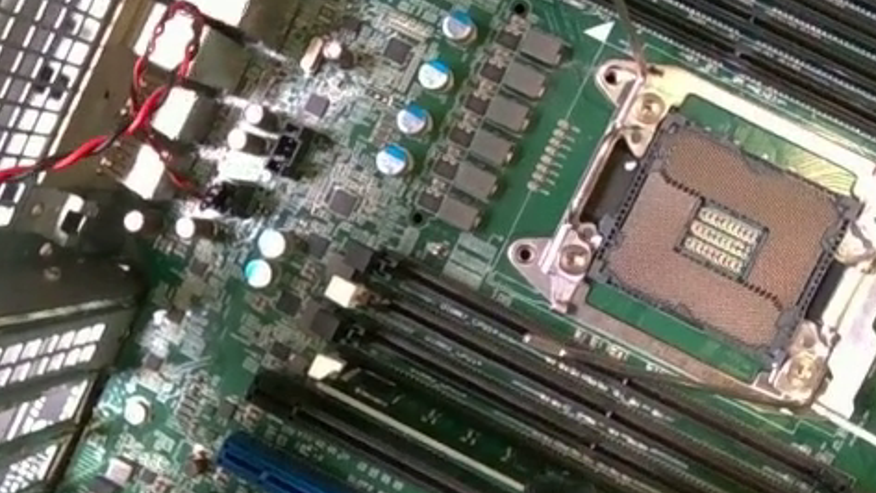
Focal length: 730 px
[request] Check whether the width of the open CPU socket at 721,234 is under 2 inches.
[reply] no
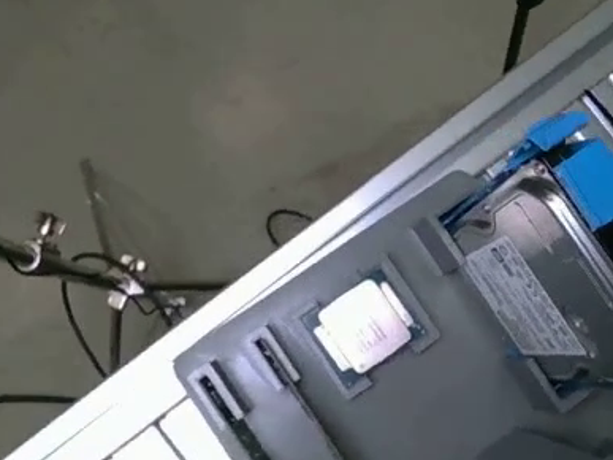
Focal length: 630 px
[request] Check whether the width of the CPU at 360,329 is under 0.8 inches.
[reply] no
